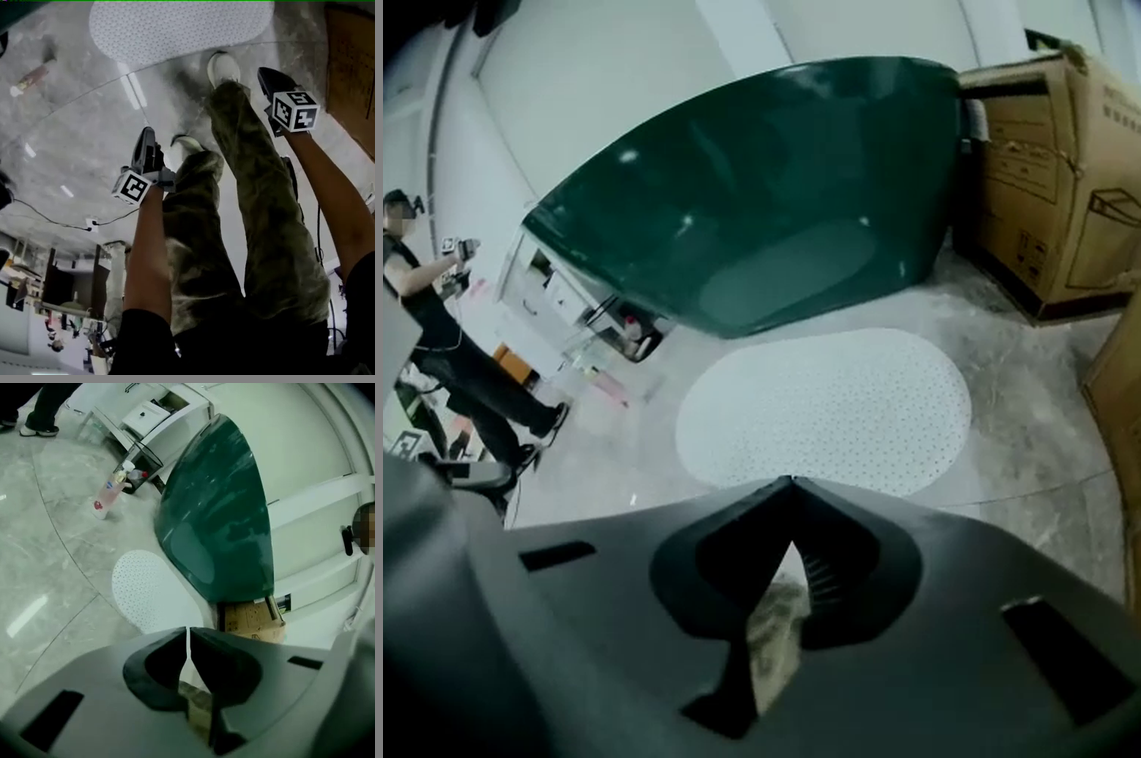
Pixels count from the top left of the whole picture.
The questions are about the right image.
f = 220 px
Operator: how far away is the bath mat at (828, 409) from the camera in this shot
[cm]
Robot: Roughly 43.5 centimeters from the viewpoint.
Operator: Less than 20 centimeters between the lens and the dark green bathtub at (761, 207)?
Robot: No
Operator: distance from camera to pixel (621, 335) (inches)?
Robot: Its depth is about 36.3 inches.
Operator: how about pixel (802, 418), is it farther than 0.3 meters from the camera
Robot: Yes
